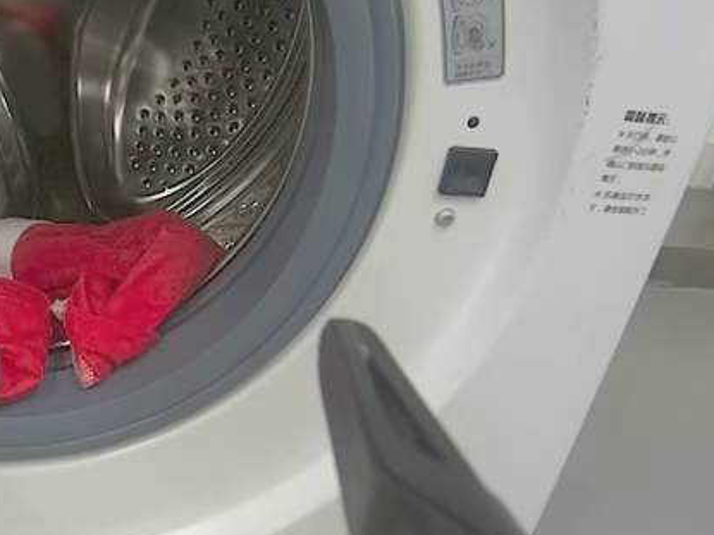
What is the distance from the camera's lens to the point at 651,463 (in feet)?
3.339

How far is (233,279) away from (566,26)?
184 millimetres

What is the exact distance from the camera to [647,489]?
0.975m

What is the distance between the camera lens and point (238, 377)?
0.400m

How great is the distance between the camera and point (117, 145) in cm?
67.1

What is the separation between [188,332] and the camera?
0.408 metres

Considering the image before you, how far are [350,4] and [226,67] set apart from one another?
0.363m

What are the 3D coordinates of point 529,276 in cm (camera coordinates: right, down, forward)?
(7.3, 0.3, 39.9)

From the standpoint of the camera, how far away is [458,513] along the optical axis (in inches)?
3.10

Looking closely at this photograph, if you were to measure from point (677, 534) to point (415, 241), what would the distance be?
660 millimetres

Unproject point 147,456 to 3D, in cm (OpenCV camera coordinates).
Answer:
(-10.3, 9.5, 41.2)

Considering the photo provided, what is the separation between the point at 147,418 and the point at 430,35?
21.7cm

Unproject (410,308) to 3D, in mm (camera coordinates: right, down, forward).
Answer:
(23, 19, 411)

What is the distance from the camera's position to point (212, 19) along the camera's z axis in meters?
0.641

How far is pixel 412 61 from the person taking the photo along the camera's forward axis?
0.347m

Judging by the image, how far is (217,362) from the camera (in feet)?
1.292

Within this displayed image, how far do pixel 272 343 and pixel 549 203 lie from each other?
0.443 ft
